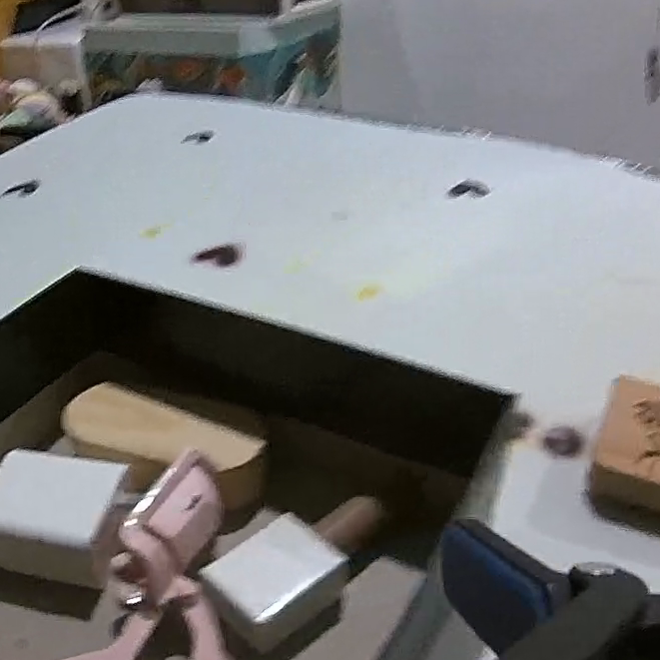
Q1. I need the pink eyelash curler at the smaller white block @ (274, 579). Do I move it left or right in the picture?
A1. right

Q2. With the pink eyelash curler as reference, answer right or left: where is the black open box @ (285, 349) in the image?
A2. right

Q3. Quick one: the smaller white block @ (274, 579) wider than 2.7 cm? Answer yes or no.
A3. yes

